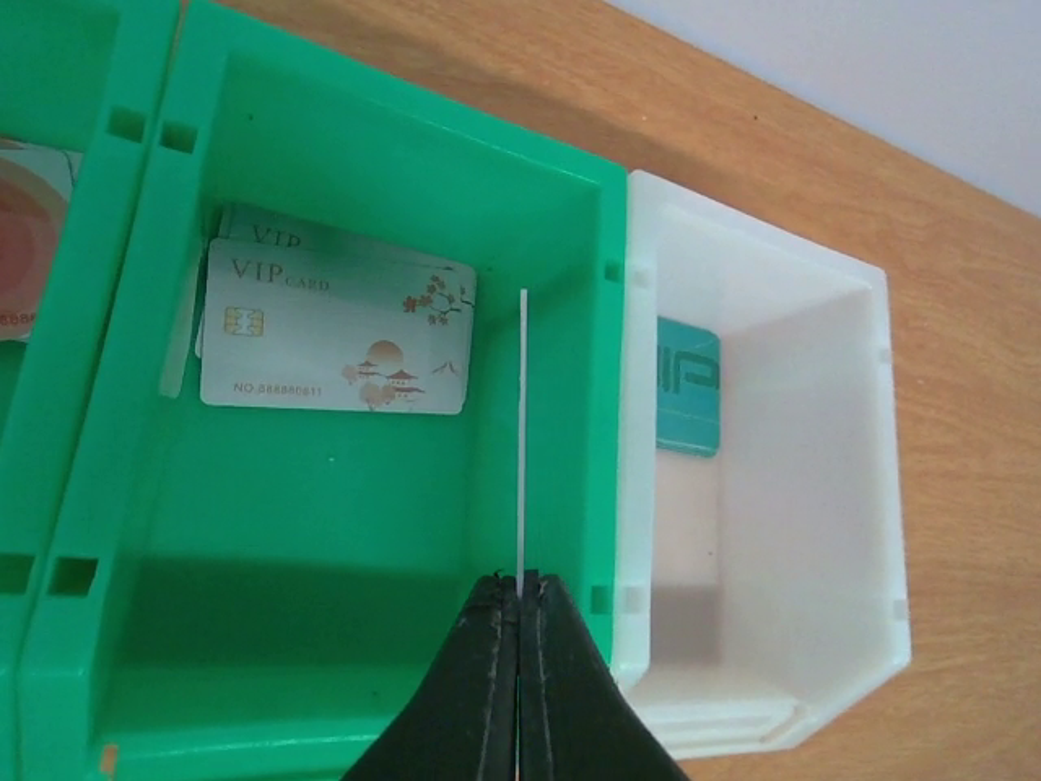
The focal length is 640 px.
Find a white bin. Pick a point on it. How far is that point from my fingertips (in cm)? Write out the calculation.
Where the fingertips would meet: at (519, 611), depth ~ 9.5 cm
White bin: at (846, 311), depth ~ 24.2 cm
Forward = object depth - fingertip depth = 24.2 - 9.5 = 14.7 cm
Right of the fingertips ~ 12.6 cm
Down from the fingertips ~ -6.2 cm
Straight-line distance = sqrt(forward**2 + right**2 + down**2) = sqrt(14.7**2 + 12.6**2 + (-6.2)**2) = 20.3 cm
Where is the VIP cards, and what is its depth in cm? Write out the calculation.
Pixel: (334, 334)
Opposite edges: (202, 304), (473, 327)
Size in pixels = sqrt((473 - 202)**2 + (327 - 304)**2) = 272 px
Real size ~ 9.1 cm
Distance = focal length * real size / size in pixels = 640 * 9.1 / 272 = 21.4 cm
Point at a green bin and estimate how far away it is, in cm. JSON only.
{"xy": [553, 171], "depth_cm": 17.9}
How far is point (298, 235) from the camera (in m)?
0.214
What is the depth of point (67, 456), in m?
0.115
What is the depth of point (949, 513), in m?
0.362
